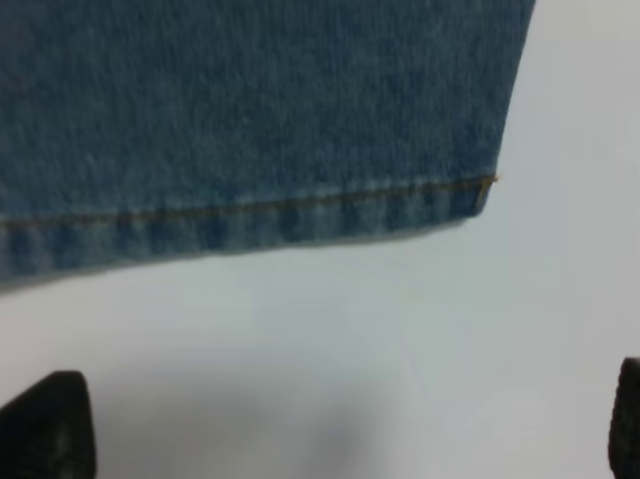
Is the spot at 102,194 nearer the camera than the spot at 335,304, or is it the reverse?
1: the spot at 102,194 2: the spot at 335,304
1

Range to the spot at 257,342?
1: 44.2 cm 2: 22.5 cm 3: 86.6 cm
2

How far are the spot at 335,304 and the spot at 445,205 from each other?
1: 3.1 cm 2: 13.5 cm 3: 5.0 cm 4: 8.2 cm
3

